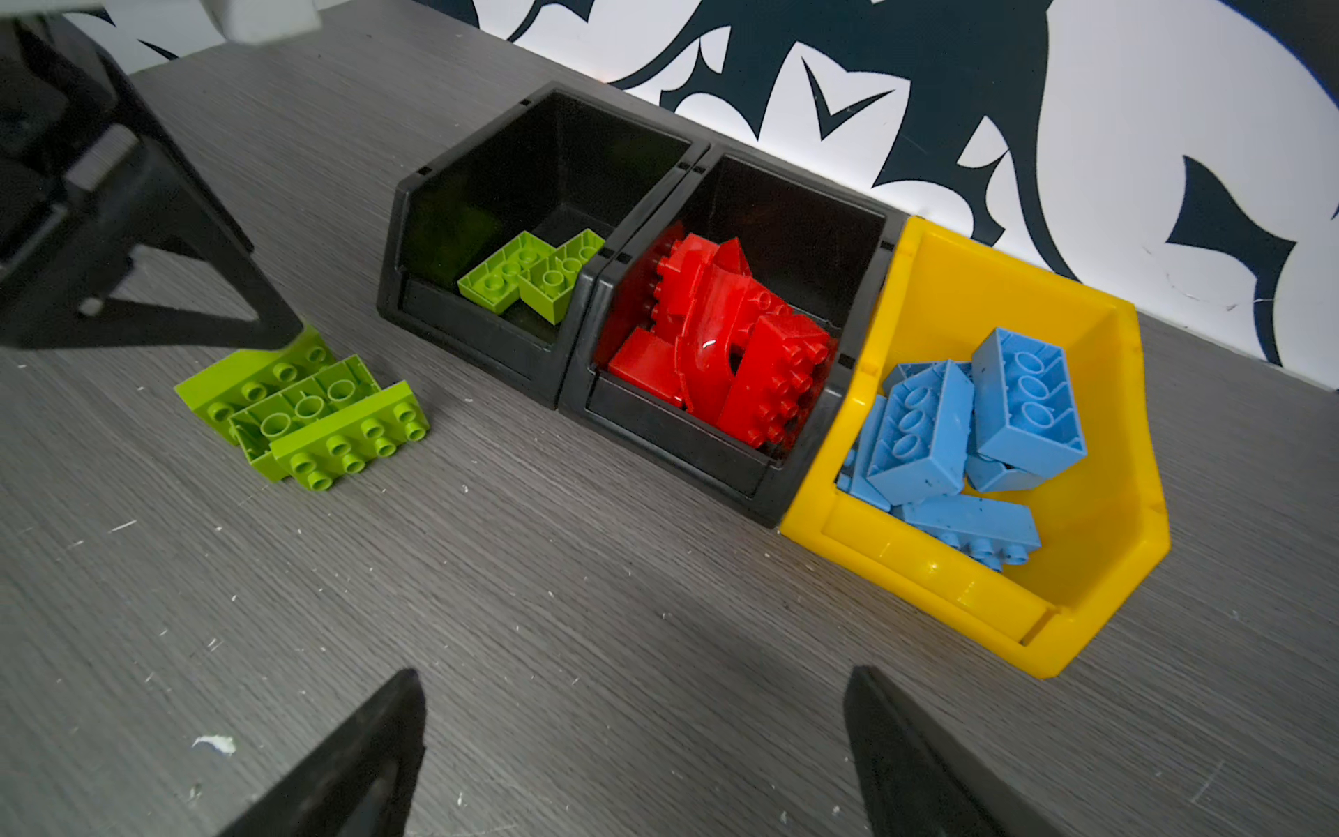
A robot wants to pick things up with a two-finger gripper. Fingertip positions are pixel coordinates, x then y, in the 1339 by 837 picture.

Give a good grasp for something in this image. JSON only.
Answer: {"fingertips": [[290, 507], [428, 395]]}

